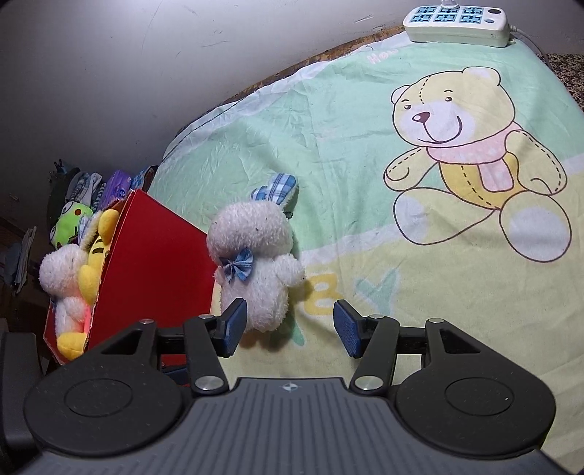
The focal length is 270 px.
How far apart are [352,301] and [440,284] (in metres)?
0.072

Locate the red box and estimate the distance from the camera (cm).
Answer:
[153, 271], 24.0 cm

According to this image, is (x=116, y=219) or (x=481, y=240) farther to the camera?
(x=116, y=219)

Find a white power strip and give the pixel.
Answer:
(457,23)

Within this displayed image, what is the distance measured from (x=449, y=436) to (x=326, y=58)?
545mm

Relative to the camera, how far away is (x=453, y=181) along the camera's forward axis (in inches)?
8.09

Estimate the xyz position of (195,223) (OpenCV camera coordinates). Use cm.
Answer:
(-14.3, -2.1, 38.7)

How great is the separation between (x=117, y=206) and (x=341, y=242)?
0.795 ft

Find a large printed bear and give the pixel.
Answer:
(471, 160)

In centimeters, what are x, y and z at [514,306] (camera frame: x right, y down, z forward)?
(15.6, 4.8, 13.8)

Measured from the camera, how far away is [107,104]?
580 mm

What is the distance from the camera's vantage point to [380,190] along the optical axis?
24.4 cm

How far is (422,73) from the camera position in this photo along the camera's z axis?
27.5 cm

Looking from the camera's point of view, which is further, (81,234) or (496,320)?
(81,234)

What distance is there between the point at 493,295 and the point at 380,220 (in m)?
0.117

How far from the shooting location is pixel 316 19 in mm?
394

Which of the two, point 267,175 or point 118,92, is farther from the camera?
point 118,92

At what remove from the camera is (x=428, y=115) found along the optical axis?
0.249 meters

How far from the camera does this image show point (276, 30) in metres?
0.423

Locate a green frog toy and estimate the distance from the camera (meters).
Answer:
(71, 219), 0.496 meters

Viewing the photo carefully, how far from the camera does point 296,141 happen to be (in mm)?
341
